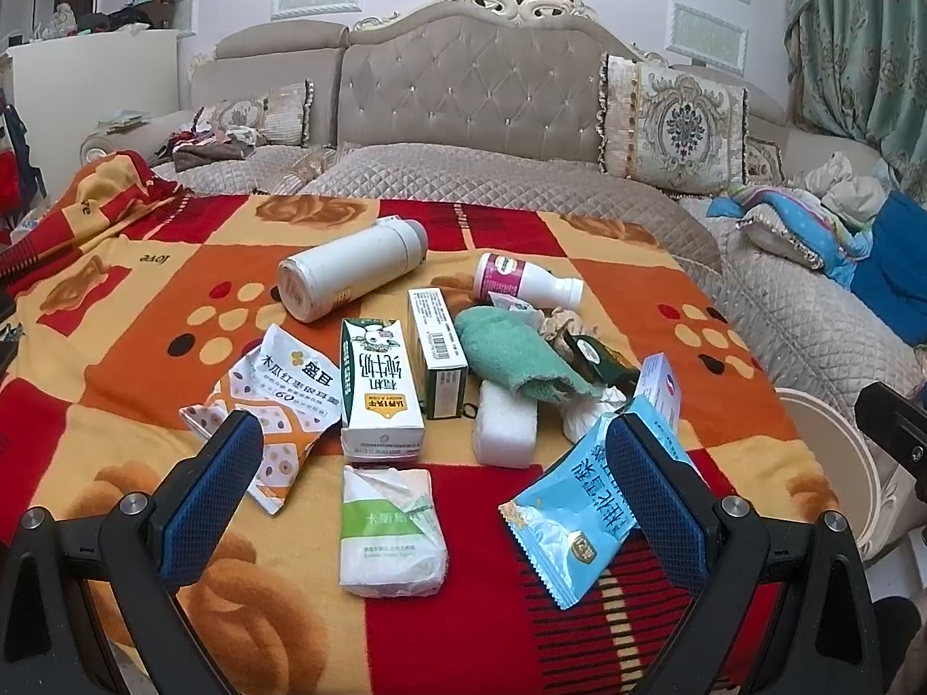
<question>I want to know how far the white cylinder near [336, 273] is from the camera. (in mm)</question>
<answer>373mm</answer>
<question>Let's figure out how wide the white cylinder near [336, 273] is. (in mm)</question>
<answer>60mm</answer>
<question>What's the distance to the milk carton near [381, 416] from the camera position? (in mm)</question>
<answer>244mm</answer>
